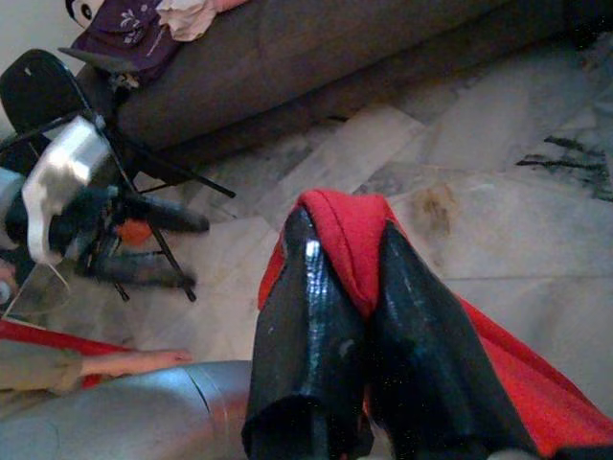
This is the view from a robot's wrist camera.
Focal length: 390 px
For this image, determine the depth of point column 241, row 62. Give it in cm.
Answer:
104.5 cm
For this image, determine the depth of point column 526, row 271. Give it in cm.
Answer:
74.3 cm
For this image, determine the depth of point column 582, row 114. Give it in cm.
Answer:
84.2 cm
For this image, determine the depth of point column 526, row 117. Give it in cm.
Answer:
90.2 cm
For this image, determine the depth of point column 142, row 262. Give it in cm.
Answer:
30.1 cm
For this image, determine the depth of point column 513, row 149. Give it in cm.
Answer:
88.3 cm
